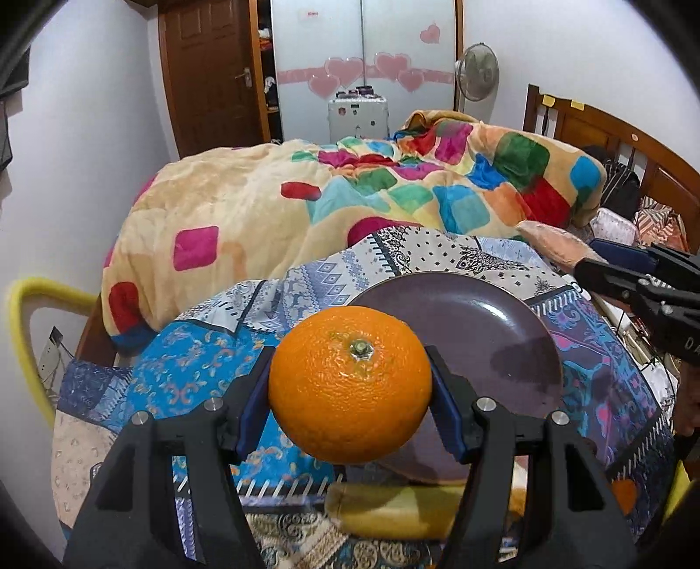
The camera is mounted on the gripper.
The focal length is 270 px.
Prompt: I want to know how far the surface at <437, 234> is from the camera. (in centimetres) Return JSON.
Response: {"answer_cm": 39.6}

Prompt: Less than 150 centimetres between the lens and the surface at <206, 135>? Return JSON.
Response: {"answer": false}

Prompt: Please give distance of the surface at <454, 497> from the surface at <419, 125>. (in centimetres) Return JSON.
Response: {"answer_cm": 111.3}

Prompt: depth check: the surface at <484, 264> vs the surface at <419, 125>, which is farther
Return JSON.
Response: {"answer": "surface at <419, 125>"}

